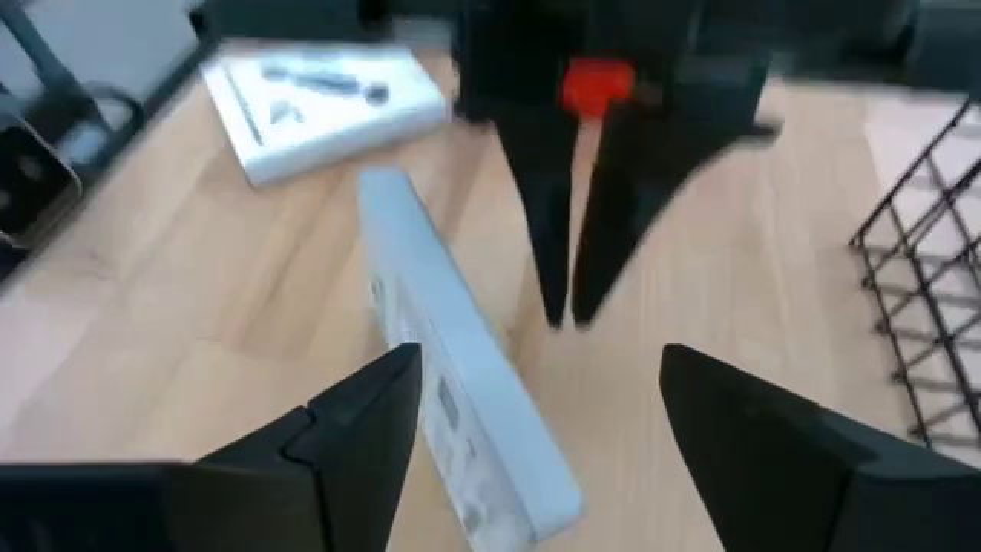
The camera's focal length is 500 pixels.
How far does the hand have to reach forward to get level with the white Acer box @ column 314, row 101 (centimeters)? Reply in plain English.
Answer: Roughly 19.7 cm ahead of the tips.
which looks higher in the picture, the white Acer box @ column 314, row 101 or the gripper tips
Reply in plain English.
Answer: The white Acer box @ column 314, row 101 is higher in the picture.
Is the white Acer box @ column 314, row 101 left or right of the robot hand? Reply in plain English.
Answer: Should be left.
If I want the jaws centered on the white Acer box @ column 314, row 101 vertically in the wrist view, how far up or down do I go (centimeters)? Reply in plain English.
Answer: That's 5.1 cm up, gripper frame.
